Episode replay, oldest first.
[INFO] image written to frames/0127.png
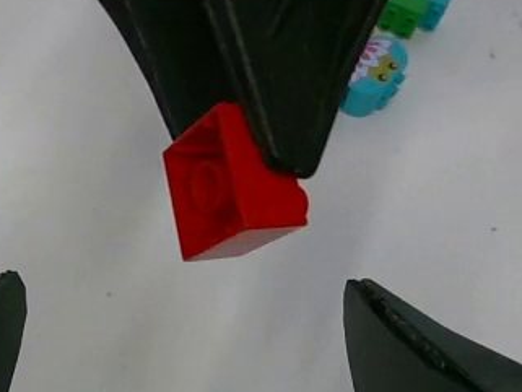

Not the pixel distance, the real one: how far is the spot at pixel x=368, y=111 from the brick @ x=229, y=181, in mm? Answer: ~372 millimeters.
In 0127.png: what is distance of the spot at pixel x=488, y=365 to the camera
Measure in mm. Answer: ~96 millimeters.
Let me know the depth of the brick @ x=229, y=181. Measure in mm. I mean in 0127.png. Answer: ~155 millimeters.
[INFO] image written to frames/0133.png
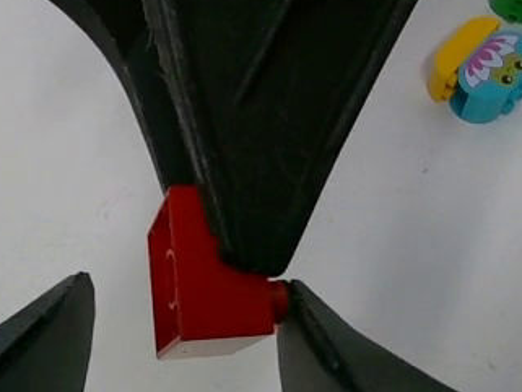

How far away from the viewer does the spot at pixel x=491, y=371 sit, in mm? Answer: ~395 millimeters.
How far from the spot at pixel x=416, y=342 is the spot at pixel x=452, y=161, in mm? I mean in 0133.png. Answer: ~131 millimeters.
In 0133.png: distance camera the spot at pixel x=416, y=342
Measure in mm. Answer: ~405 millimeters.
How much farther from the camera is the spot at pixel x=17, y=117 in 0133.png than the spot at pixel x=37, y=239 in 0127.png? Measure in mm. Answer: 66 millimeters.
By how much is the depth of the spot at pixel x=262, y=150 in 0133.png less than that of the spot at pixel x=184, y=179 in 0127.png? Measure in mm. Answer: 37 millimeters.
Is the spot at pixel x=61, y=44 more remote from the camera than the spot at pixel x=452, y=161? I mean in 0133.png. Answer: Yes.
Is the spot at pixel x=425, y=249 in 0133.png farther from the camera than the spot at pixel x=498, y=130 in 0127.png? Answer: No.
